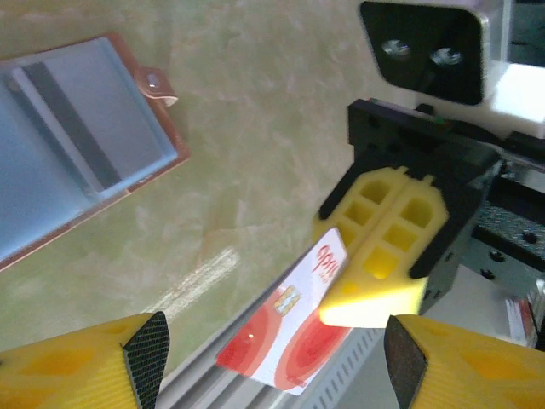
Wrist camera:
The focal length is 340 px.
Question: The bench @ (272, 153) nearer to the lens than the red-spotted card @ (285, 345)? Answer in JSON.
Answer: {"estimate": false}

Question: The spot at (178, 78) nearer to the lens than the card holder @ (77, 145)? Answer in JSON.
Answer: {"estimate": false}

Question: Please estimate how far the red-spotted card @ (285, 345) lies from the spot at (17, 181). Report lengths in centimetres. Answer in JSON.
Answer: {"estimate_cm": 18.0}

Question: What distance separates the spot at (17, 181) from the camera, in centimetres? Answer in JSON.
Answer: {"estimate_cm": 19.2}

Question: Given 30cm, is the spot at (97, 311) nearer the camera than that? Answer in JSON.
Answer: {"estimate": true}

